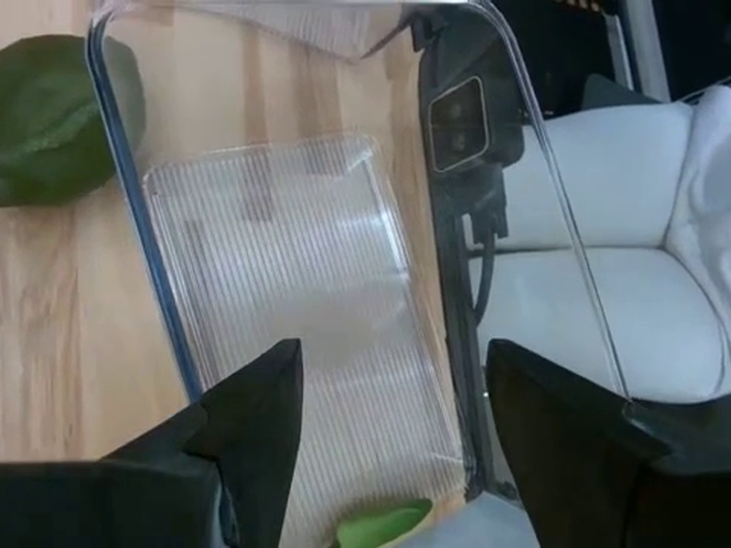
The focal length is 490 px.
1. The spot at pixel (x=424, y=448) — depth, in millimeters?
267 millimeters from the camera.
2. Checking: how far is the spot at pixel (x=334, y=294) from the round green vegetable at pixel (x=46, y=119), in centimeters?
Estimated: 14.6 centimeters.
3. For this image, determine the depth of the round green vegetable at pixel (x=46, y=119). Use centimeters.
The camera is 17.1 centimeters from the round green vegetable at pixel (x=46, y=119).
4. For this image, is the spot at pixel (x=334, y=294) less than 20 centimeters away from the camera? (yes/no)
No.
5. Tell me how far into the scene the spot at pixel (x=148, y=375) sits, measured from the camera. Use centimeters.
About 21.3 centimeters from the camera.
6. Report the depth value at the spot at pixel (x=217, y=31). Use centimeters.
Depth: 25.1 centimeters.
